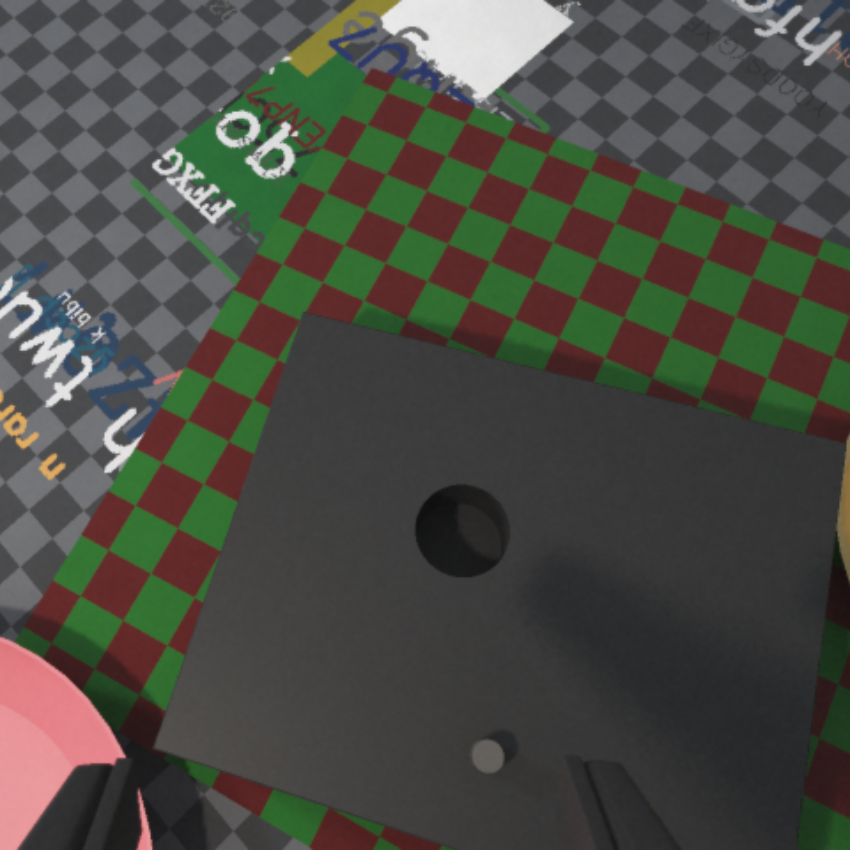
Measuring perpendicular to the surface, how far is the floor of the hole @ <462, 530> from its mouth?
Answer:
23 mm
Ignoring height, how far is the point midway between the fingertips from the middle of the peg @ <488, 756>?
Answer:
27 mm
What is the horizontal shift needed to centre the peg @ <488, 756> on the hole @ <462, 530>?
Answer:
58 mm
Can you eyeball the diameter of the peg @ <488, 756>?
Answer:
8 mm
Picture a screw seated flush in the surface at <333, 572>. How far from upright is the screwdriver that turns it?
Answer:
0 degrees
